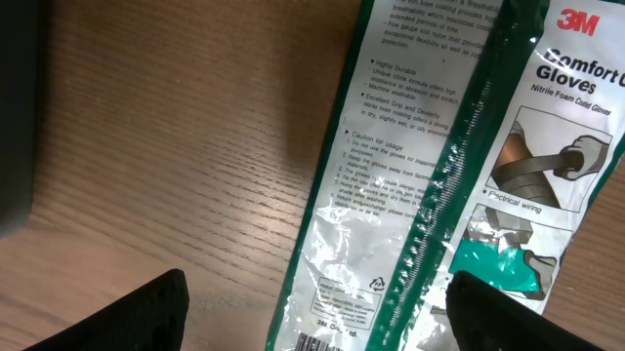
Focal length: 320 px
Q: Is the glove pack @ <421, 196> to the gripper's left or to its right?
A: The answer is right.
Q: How far must I push the gripper forward so the fingertips line up with the glove pack @ <421, 196>?
A: Around 2.4 in forward.
